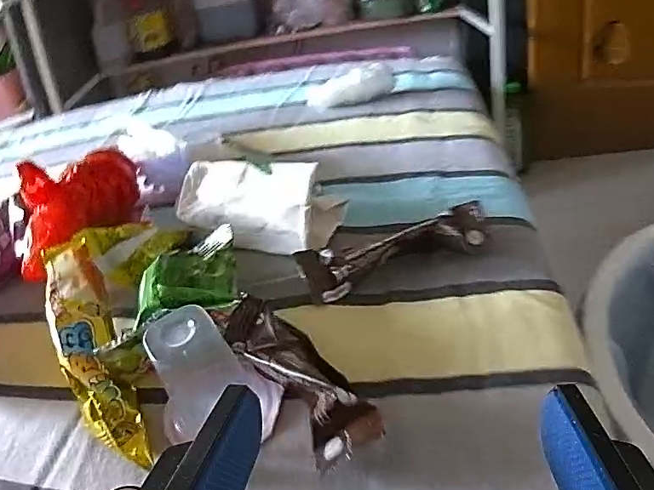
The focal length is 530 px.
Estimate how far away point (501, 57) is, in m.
1.085
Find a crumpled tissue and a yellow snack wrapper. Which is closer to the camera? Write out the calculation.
Crumpled tissue: pixel (354, 84), depth: about 40.4 cm
Yellow snack wrapper: pixel (86, 346), depth: about 19.1 cm
Depths: 19.1 < 40.4
Closer: yellow snack wrapper
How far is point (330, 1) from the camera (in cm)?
119.6
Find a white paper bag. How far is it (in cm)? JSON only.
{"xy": [248, 199], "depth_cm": 25.0}
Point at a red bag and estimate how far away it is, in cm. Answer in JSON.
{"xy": [82, 195], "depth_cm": 25.6}
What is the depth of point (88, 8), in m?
1.124
